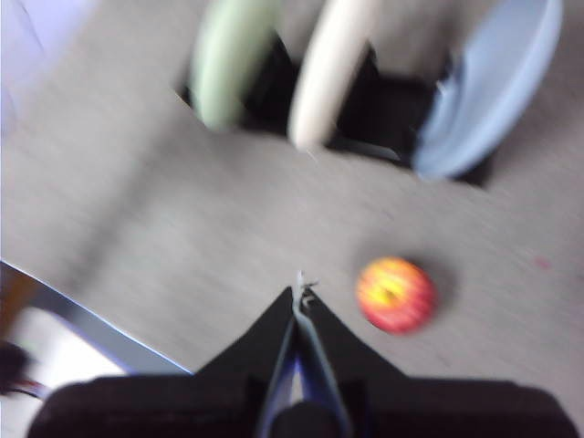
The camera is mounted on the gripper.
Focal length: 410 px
Q: Identify whichever of the point at (176, 68) and the point at (569, 301) lies farther from the camera.
A) the point at (569, 301)
B) the point at (176, 68)
A: B
Q: Compute the depth of the point at (53, 369) in camera coordinates.
A) 56 centimetres
B) 122 centimetres
A: A
Q: In three-dimensional space, how far apart are the point at (257, 348) and the point at (53, 369)?
A) 84 centimetres
B) 60 centimetres
A: B
Q: which is nearer, the point at (257, 348) or the point at (141, 91)
A) the point at (141, 91)
B) the point at (257, 348)
A: B
Q: Depth-wise, which is further back, the point at (489, 298) or the point at (46, 344)?
A) the point at (46, 344)
B) the point at (489, 298)
A: A
